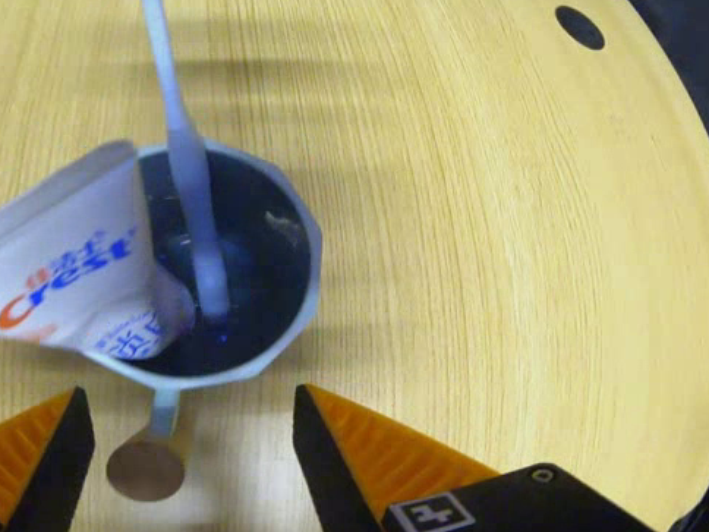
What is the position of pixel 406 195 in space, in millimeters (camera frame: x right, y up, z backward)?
(31, 43, -265)

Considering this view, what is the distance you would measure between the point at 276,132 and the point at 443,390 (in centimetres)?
18.7

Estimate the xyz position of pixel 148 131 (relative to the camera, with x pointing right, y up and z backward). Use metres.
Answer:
(-0.110, 0.083, -0.228)

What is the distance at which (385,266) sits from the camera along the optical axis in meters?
0.253

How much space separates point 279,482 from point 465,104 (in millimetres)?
275

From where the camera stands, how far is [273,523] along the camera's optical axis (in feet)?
0.696

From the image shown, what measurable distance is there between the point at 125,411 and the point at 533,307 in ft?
0.763

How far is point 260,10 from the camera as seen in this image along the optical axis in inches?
10.85

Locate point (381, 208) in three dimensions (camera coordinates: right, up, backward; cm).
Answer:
(1.6, 3.5, -26.0)

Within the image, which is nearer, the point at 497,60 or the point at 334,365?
the point at 334,365

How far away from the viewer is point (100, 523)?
189 millimetres

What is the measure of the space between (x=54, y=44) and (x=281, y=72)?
15.5cm

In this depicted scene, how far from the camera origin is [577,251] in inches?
11.39

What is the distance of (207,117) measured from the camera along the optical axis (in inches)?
9.62

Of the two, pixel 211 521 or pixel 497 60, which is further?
pixel 497 60

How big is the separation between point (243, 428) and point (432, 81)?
0.261 metres

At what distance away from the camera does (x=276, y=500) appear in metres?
0.215

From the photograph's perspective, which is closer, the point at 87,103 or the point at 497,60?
the point at 87,103

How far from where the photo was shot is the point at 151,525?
19.6cm

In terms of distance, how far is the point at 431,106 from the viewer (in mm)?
285

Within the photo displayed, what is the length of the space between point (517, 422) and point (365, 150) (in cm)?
20.3
